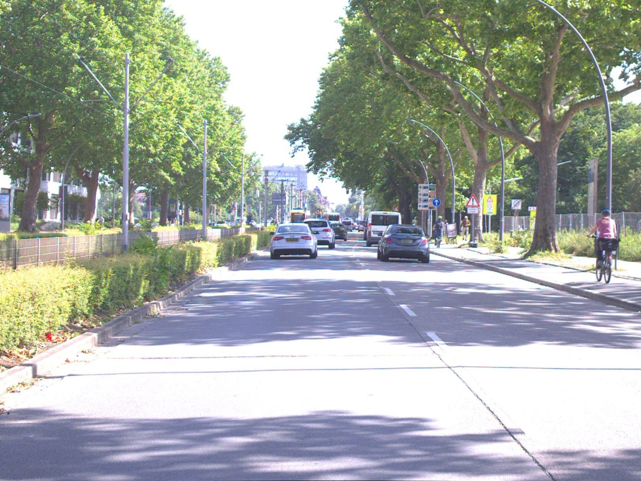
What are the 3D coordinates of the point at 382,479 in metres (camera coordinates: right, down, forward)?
(0.37, 1.43, 8.27)

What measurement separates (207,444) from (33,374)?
410 centimetres

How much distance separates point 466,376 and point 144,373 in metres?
3.27

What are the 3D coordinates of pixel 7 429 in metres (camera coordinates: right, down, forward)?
(-2.33, 1.40, 10.26)

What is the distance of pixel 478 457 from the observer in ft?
29.6

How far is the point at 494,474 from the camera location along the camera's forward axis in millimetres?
8364

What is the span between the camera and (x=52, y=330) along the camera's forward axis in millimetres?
15024

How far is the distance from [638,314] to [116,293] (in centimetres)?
1015

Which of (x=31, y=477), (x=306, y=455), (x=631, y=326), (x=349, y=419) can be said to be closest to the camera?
(x=31, y=477)

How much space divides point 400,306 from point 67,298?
997 cm

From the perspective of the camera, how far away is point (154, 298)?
77.8 feet

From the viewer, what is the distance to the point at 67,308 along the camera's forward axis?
15767 millimetres

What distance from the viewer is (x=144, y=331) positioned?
1982 centimetres

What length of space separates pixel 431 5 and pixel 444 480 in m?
43.5

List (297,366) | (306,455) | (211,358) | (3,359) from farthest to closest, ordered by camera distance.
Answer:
(211,358), (297,366), (3,359), (306,455)

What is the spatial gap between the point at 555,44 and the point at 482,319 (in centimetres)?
3305

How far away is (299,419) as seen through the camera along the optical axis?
10.7 meters

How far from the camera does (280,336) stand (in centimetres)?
1828

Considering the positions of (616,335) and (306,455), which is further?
(616,335)

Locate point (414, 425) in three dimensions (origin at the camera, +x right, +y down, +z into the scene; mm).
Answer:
(714, 1391, 10408)

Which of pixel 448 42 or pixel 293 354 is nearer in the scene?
pixel 293 354

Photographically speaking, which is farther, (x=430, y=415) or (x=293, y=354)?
(x=293, y=354)

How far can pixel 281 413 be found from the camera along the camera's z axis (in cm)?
1093
